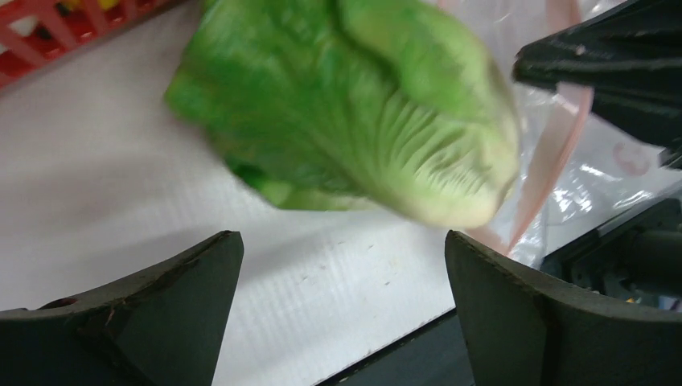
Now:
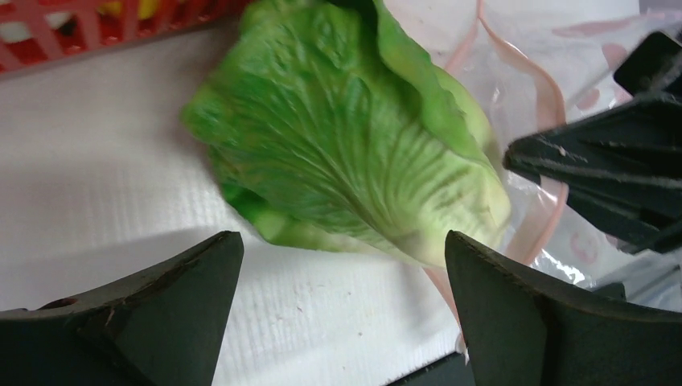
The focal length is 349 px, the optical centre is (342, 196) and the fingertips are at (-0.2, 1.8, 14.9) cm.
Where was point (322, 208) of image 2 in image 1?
[319, 177]
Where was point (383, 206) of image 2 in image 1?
[375, 174]
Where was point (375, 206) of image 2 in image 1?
[367, 175]
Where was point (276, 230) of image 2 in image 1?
[283, 195]
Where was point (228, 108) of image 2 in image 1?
[206, 92]
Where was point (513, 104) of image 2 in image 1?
[520, 12]
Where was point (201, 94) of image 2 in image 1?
[178, 80]
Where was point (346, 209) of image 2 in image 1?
[342, 176]
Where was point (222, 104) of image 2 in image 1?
[199, 88]
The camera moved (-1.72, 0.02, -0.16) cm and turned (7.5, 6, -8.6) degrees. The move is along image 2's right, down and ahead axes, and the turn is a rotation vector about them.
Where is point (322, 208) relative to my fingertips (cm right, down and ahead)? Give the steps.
In image 1: (319, 177)
Lens distortion: small
Without the rotation = (319, 177) rotated by (-7.5, -6, 8.6) degrees = (282, 217)
Shift in x = 282 − 322 = -40 px
Pixels from centre = 282 − 342 = -60 px
Depth = (focal length × move right − pixels from centre × move ahead) ÷ shift = (349 × (-1.72) − (-60) × (-0.16)) ÷ (-40) = (-600.28 − 9.6) ÷ (-40) = -609.88 ÷ (-40) = 15.2 cm
Right of the camera = (x − centre x) × depth ÷ focal length = (322 − 342) × 15.2 ÷ 349 = -0.9 cm
Down from the camera = (y − centre y) × depth ÷ focal length = (208 − 196) × 15.2 ÷ 349 = 0.5 cm
Offset = (right, down, depth) − fingertips = (-0.9, 0.5, 15.2) − (-0.2, 1.8, 14.9) = (-0.7, -1.3, 0.3) cm
Between the fingers? maybe
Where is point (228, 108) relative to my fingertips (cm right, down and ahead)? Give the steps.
In image 1: (206, 92)
Lens distortion: small
Without the rotation = (206, 92) rotated by (-7.5, -6, 8.6) degrees = (182, 115)
Shift in x = 182 − 228 = -46 px
Pixels from centre = 182 − 342 = -160 px
Depth = (focal length × move right − pixels from centre × move ahead) ÷ shift = (349 × (-1.72) − (-160) × (-0.16)) ÷ (-46) = (-600.28 − 25.6) ÷ (-46) = -625.88 ÷ (-46) = 13.6 cm
Right of the camera = (x − centre x) × depth ÷ focal length = (228 − 342) × 13.6 ÷ 349 = -4.4 cm
Down from the camera = (y − centre y) × depth ÷ focal length = (108 − 196) × 13.6 ÷ 349 = -3.4 cm
Offset = (right, down, depth) − fingertips = (-4.4, -3.4, 13.6) − (-0.2, 1.8, 14.9) = (-4.2, -5.2, -1.3) cm
Between the fingers? no
